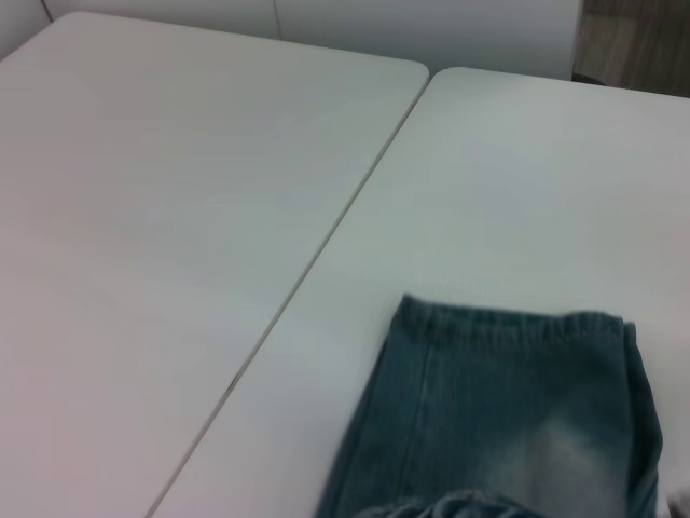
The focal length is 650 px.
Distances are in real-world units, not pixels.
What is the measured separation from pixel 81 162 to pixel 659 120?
60.6cm

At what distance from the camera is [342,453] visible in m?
0.47

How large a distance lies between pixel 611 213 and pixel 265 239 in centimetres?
31.2

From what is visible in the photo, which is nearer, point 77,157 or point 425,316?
point 425,316

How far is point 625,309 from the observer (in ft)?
1.70

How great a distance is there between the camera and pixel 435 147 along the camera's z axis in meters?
0.67

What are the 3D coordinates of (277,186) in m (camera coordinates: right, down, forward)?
(-0.060, -0.078, 0.665)

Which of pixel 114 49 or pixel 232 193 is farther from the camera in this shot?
pixel 114 49

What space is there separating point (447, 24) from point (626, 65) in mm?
1296

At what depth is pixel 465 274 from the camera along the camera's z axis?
0.56m

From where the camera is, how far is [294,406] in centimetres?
49.9

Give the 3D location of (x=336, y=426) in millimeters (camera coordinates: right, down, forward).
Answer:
(0, 121, 483)

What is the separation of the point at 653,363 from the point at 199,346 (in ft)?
1.15

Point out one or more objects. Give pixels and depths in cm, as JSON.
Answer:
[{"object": "shorts", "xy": [507, 410], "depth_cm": 47.1}]

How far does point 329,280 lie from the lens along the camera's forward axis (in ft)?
1.89

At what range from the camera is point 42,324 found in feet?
1.92

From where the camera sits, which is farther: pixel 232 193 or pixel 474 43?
pixel 474 43

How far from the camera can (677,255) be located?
0.54 m
